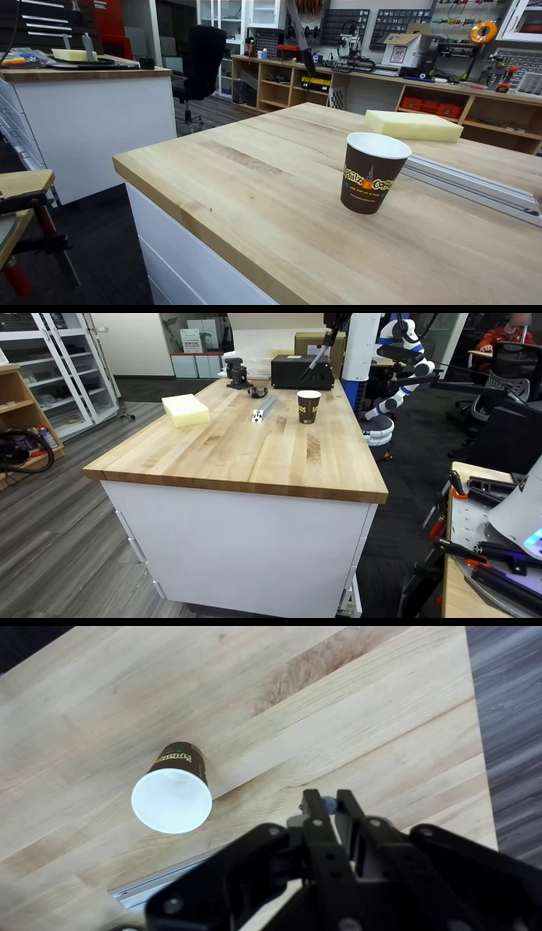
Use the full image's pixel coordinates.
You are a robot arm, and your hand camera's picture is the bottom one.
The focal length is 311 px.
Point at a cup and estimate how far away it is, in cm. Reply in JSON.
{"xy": [172, 799], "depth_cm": 38.2}
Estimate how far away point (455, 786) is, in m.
0.556
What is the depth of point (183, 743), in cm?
42.8
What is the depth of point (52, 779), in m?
0.432
